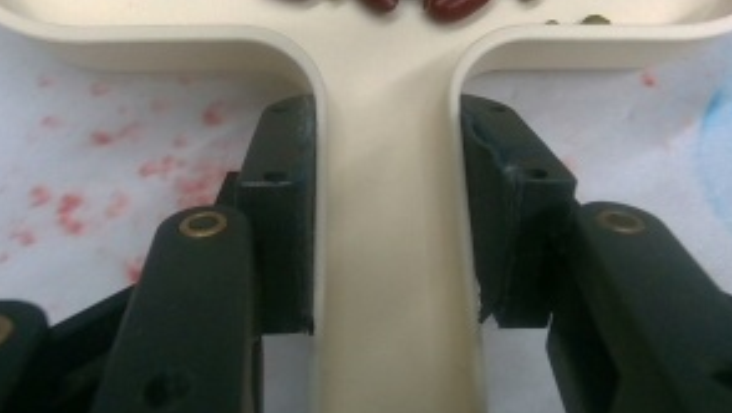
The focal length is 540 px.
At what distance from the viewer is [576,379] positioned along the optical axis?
68 mm

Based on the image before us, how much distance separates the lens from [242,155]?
114 millimetres

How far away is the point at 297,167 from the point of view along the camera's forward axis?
7.1 cm

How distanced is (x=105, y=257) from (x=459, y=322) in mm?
72

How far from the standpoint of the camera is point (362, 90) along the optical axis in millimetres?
103

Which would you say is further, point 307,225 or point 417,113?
point 417,113

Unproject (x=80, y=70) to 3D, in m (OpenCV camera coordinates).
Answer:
(-0.063, -0.030, 0.115)

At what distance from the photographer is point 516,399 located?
10.9cm

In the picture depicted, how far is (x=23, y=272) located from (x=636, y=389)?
11.1 cm

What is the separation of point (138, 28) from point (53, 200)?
0.156 ft

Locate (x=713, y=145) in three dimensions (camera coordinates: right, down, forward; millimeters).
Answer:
(76, -14, 119)

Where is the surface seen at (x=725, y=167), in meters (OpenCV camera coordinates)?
(0.078, -0.009, 0.118)

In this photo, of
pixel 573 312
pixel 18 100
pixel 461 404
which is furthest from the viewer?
pixel 18 100

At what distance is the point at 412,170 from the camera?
0.326 feet

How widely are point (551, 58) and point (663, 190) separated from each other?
0.136 feet

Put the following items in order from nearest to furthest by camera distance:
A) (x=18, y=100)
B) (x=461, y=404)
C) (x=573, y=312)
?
(x=573, y=312), (x=461, y=404), (x=18, y=100)

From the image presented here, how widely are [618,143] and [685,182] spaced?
17mm

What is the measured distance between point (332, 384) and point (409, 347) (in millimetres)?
14

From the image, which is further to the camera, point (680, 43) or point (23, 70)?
point (23, 70)

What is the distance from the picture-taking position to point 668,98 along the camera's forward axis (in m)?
0.120

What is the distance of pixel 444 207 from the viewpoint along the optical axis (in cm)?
9.6

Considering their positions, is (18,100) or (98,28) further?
(18,100)

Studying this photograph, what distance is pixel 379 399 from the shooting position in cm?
9.2
